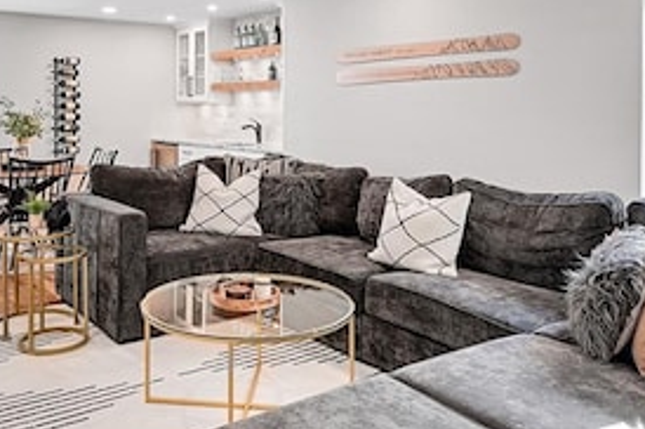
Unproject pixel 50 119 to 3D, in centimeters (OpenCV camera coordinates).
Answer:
(-311, -108, 732)

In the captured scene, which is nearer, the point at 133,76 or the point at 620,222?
the point at 620,222

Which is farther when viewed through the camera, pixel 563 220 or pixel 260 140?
pixel 260 140

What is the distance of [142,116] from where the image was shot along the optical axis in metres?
8.03

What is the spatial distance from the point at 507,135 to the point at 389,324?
4.69 ft

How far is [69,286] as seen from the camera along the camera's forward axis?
4.29 metres

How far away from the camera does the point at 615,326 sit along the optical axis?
2421 mm

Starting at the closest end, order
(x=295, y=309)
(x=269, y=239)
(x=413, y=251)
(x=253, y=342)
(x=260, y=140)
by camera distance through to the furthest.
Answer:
(x=253, y=342)
(x=295, y=309)
(x=413, y=251)
(x=269, y=239)
(x=260, y=140)

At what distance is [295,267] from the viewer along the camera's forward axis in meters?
3.92

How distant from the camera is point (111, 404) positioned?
301 centimetres

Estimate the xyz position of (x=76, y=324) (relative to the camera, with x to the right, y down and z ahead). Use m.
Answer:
(-1.46, 0.63, 3.96)

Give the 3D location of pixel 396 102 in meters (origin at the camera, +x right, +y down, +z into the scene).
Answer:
(0.49, -0.79, 4.72)

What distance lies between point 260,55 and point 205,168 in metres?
2.31

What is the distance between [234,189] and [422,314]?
1674 millimetres

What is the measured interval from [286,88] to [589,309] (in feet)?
12.0

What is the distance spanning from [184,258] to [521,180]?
2.00 metres

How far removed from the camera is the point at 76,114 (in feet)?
24.4

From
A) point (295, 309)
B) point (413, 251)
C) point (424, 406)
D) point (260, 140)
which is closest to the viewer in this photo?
point (424, 406)

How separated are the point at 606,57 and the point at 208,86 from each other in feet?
15.5

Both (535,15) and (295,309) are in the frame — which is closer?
(295,309)

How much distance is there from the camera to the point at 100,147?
7697mm

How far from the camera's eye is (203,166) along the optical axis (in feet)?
15.3

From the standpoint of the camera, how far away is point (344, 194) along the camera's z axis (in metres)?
4.52
